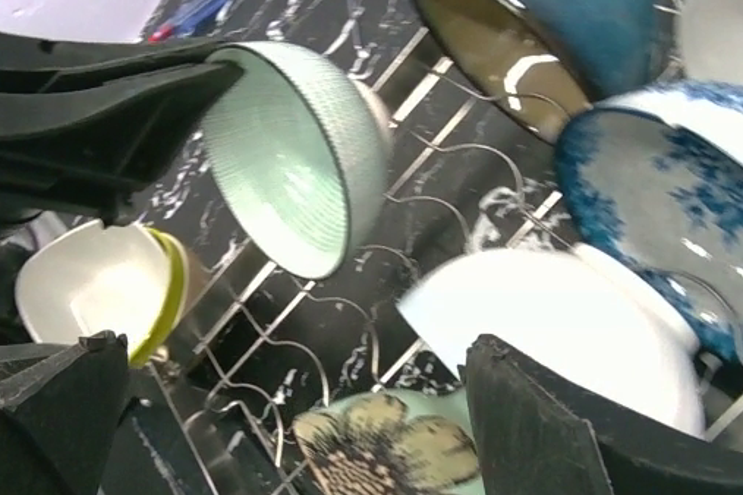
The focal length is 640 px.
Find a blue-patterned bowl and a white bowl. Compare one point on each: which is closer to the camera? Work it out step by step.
Blue-patterned bowl: pixel (714, 189), depth: about 25.5 cm
White bowl: pixel (563, 303), depth: about 20.2 cm
Comparison: 20.2 < 25.5
Answer: white bowl
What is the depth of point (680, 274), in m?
0.269
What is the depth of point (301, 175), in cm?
30.4
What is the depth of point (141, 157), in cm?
31.0
